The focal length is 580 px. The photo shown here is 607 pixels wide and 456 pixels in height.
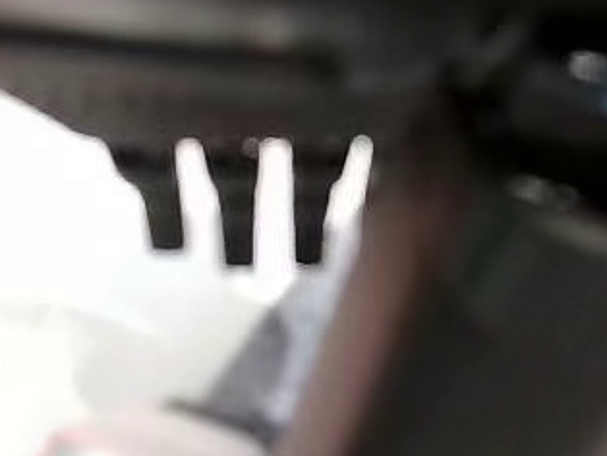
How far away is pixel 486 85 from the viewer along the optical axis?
56mm

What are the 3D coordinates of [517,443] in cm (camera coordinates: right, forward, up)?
(2.5, 6.5, -2.5)

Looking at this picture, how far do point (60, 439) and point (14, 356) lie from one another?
1.071 ft

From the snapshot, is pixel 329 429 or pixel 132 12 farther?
pixel 329 429

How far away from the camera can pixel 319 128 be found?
64mm

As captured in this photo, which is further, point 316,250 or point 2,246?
point 2,246

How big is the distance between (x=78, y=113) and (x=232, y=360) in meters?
0.465

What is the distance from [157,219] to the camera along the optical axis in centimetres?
14.1

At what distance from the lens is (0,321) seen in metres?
0.505

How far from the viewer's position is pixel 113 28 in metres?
0.052

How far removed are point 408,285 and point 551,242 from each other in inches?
0.58

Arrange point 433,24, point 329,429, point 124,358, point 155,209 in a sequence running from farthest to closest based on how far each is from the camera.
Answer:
point 124,358, point 155,209, point 329,429, point 433,24

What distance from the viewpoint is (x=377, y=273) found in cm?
6.8

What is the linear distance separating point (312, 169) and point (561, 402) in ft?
0.254

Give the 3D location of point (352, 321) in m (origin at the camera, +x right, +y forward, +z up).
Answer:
(0.006, 0.073, -0.012)

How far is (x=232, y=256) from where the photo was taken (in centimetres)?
17.1

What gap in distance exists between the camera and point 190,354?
50.9cm

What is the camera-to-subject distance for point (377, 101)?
59 millimetres

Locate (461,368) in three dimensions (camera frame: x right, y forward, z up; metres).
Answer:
(0.017, 0.061, -0.015)

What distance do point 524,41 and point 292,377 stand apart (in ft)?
1.592

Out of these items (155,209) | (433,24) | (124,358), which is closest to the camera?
(433,24)

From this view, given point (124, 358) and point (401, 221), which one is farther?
point (124, 358)

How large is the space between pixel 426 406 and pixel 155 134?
0.044 m
